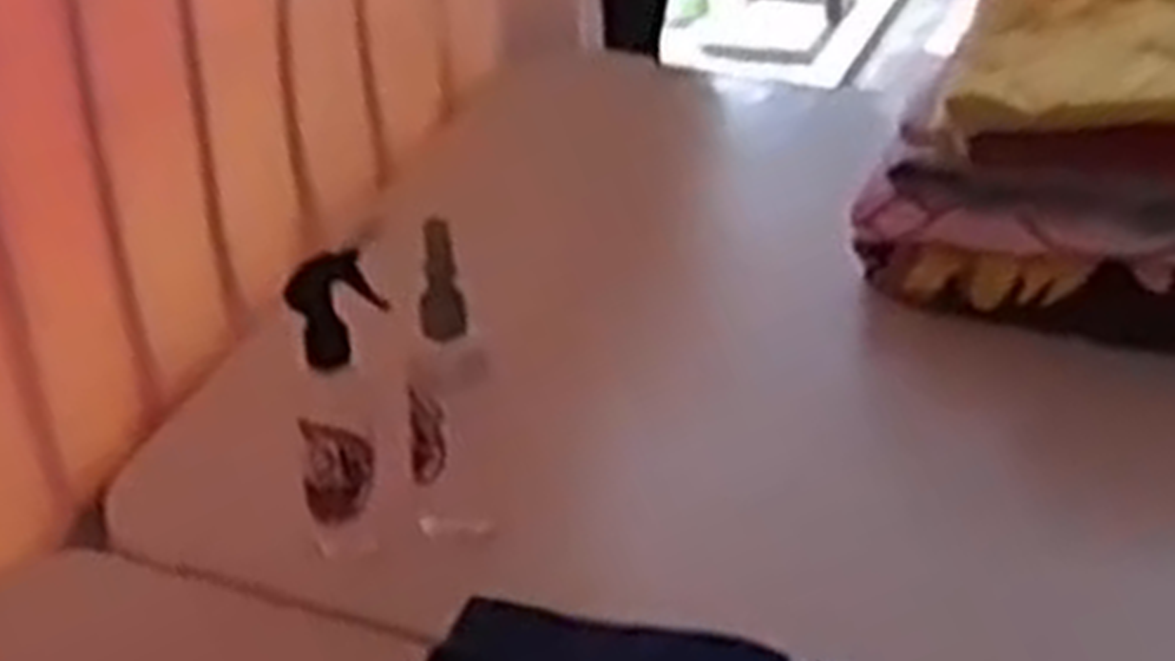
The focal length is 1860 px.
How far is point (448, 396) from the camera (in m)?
1.075
